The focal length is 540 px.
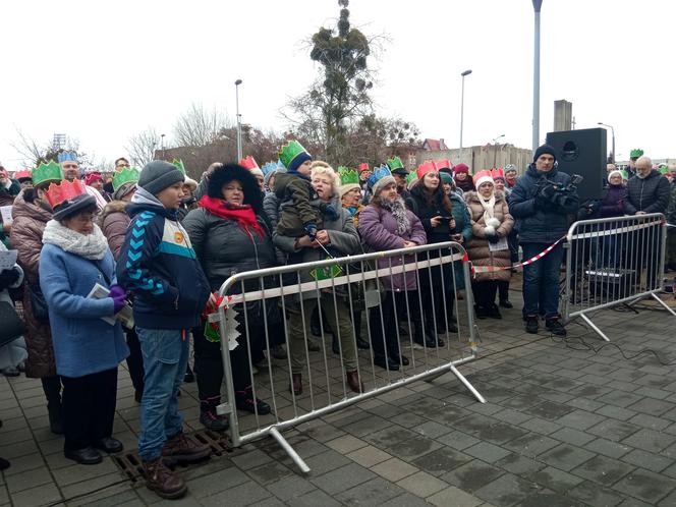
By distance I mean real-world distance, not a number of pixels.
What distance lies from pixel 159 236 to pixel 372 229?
2.77m

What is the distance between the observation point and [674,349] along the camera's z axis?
5.88m

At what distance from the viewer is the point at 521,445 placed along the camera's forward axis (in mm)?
3809

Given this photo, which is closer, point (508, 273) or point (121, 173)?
point (121, 173)

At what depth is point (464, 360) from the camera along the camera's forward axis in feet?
16.6

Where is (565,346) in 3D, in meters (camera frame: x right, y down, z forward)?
(2.57, 1.05, 6.16)

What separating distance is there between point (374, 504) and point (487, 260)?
15.6 ft

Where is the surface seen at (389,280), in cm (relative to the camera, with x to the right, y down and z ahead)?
(49, 26, 522)

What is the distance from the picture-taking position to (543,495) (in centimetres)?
316

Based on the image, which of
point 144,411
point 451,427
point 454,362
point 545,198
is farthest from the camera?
point 545,198

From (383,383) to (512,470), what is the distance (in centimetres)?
177

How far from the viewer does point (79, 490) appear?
341cm

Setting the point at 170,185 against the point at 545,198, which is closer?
the point at 170,185

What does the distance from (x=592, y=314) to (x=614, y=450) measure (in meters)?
4.30

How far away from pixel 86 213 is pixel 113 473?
69.0 inches

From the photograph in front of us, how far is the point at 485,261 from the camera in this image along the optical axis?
7328 mm

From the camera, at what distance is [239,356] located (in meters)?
4.40

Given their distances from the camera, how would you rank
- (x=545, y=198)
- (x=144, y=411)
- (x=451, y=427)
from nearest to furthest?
(x=144, y=411) → (x=451, y=427) → (x=545, y=198)

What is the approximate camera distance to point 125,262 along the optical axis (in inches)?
126

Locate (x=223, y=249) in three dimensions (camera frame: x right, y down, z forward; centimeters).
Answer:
(-89, -3, 423)

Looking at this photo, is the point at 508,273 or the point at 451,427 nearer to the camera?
the point at 451,427

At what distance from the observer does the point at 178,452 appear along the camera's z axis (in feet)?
12.1

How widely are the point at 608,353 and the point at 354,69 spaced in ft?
86.0
